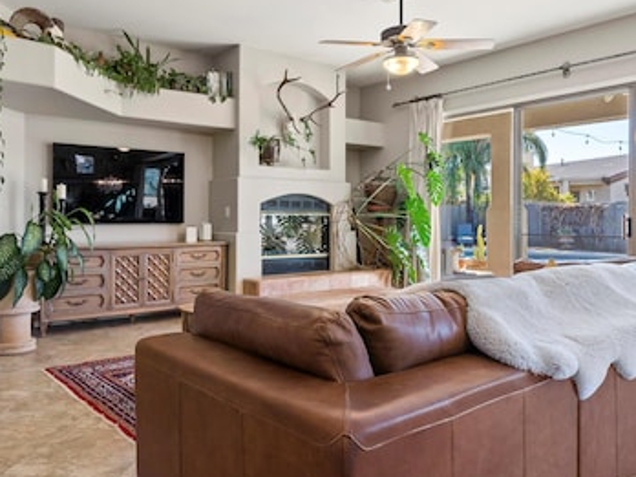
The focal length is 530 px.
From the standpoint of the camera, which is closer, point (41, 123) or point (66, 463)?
point (66, 463)

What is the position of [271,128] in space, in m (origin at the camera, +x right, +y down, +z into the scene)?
(-0.53, -1.23, 5.88)

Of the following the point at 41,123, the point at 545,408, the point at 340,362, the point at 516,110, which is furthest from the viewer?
the point at 516,110

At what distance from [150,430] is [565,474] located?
1335 millimetres

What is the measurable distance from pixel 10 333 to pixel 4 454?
6.12ft

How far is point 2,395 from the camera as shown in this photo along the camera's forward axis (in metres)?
2.99

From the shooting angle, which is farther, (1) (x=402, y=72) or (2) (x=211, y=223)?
(2) (x=211, y=223)

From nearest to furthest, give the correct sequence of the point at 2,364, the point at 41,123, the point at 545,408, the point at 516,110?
the point at 545,408
the point at 2,364
the point at 41,123
the point at 516,110

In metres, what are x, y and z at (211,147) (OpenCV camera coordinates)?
(-1.22, -1.04, 5.92)

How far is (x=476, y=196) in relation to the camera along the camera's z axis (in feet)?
20.5

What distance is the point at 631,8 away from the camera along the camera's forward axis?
458 cm

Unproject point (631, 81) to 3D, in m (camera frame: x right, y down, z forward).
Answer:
(2.76, -1.40, 4.83)

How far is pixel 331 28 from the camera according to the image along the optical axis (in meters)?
4.97

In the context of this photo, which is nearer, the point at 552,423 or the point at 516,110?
the point at 552,423

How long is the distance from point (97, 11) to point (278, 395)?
4.41 metres

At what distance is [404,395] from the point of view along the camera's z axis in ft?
4.12

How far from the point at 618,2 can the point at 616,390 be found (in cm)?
379

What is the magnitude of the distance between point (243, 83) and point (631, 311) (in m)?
4.30

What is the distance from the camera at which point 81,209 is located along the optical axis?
15.2 ft

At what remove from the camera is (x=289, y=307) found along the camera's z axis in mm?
1521

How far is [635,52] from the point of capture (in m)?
4.71

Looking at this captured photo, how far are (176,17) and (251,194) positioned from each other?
186 centimetres

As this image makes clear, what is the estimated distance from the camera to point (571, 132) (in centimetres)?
541
